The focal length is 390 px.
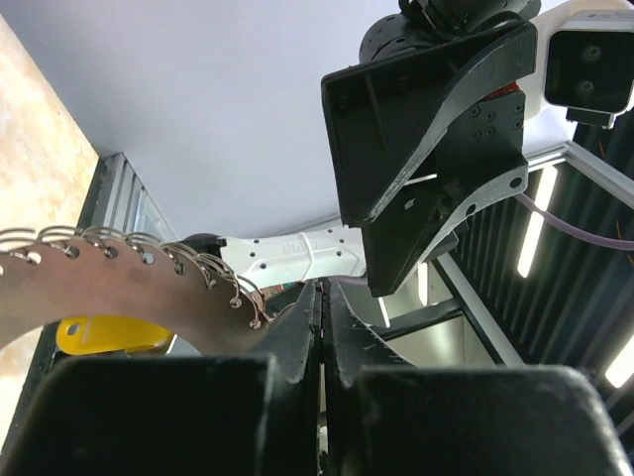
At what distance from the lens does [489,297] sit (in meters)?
4.139

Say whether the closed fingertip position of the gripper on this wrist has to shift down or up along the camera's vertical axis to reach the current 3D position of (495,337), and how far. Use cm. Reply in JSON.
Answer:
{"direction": "down", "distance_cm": 99.1}

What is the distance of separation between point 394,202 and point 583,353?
146.57 inches

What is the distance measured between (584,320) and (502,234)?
1002mm

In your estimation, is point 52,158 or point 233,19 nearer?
point 52,158

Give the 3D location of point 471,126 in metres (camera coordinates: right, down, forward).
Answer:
(0.081, -0.061, 0.210)

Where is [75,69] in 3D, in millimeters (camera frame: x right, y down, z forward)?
(-366, -250, 568)

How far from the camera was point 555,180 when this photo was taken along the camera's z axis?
9.741ft

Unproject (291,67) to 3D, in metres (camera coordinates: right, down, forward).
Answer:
(-0.051, -0.288, 0.652)

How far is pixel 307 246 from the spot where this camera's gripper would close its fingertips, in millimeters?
348

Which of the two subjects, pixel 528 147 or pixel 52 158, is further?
pixel 528 147

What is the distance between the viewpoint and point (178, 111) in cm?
65.0

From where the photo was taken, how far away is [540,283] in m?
3.367

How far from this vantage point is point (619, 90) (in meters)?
0.189

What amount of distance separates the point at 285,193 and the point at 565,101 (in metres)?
0.644

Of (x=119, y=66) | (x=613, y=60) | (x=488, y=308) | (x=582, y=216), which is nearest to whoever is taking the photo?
(x=613, y=60)

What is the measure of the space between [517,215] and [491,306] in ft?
3.916

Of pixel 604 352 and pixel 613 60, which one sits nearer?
pixel 613 60

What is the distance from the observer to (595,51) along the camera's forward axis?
18.7cm

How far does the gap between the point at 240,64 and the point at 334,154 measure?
1.741ft

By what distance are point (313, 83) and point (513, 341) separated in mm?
3950

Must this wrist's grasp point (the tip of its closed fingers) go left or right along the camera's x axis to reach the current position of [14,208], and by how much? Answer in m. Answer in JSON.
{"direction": "left", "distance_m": 0.298}

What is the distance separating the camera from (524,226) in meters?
3.352

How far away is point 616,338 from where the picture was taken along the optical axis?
2812 mm

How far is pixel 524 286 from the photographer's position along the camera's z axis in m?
3.560

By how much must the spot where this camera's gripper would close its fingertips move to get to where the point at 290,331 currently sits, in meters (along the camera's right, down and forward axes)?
(-0.009, 0.003, -0.056)

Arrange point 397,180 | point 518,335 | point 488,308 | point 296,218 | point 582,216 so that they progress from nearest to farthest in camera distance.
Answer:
point 397,180, point 296,218, point 582,216, point 518,335, point 488,308
